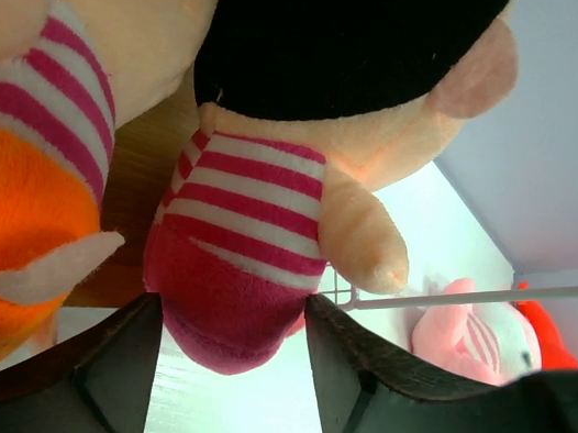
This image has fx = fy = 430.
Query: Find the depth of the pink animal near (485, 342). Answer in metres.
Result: Approximately 0.400 metres.
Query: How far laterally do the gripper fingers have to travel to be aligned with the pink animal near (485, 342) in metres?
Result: Probably 0.226 metres to the right.
